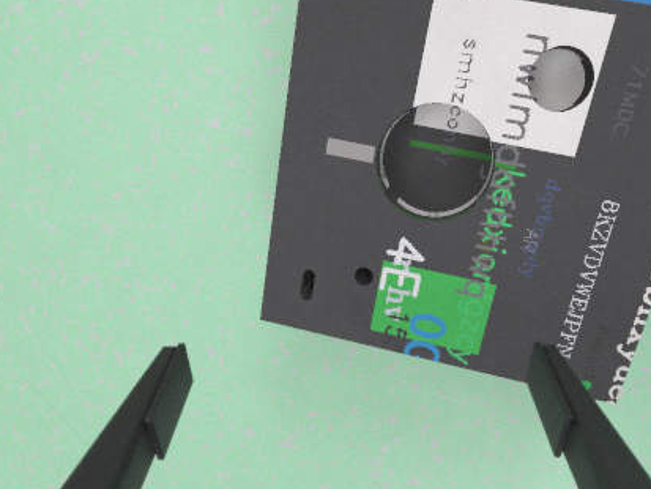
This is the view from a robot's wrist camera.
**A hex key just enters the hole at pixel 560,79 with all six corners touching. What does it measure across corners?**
~1.9 cm

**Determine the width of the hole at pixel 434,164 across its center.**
~3.9 cm

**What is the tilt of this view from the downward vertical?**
~21°

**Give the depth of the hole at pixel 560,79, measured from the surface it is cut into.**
~1.2 cm

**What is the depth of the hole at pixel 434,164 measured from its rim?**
~1.7 cm

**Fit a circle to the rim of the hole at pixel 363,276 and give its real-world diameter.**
~0.7 cm

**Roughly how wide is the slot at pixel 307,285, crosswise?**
~0.5 cm

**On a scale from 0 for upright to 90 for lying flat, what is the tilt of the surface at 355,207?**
~90°

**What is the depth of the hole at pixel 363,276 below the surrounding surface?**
~1.2 cm

